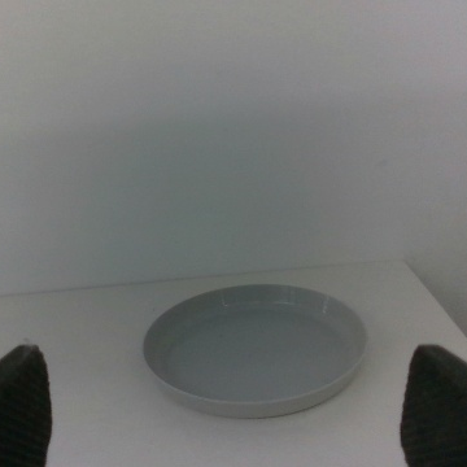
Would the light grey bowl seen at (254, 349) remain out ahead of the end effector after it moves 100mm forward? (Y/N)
Y

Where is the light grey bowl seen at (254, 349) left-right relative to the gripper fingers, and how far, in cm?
right 4.5cm

